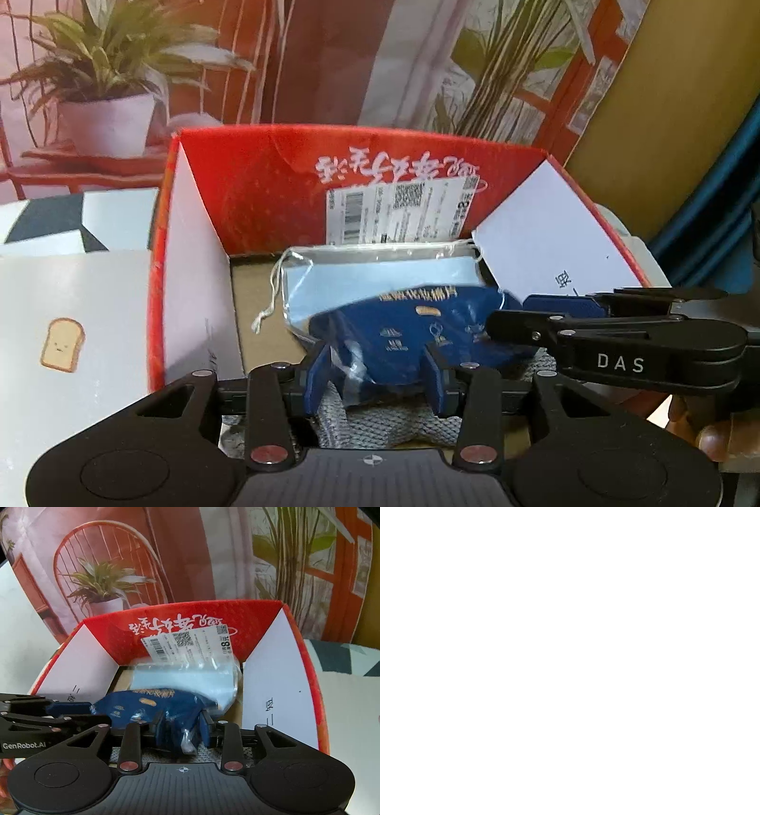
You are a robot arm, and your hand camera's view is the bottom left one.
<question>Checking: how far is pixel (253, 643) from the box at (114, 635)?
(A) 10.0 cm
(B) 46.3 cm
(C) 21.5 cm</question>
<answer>(C)</answer>
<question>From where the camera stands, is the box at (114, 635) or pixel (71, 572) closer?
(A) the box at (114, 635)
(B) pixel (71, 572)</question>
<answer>(A)</answer>
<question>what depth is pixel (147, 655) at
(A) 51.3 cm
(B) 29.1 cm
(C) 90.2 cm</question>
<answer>(B)</answer>
